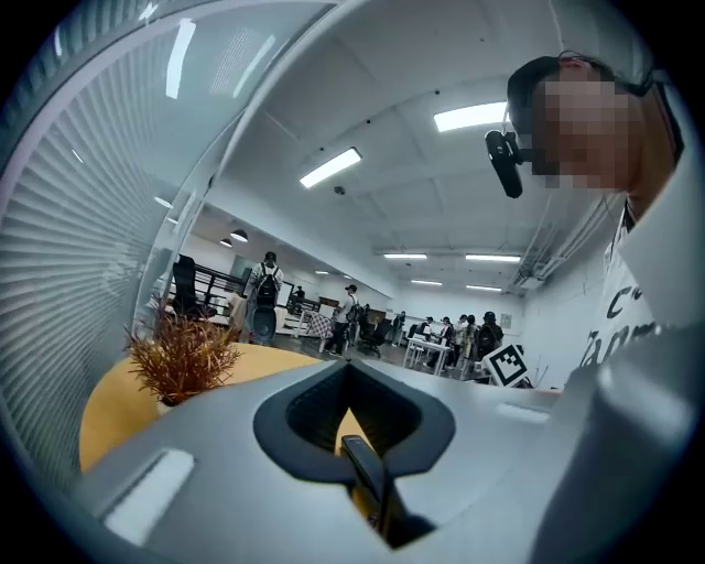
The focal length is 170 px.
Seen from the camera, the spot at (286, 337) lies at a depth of 11.7 feet.
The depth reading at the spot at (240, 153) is 8.0 feet.
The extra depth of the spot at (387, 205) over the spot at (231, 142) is 8.1 feet.
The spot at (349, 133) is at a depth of 7.1 feet.
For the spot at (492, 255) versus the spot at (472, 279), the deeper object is the spot at (472, 279).
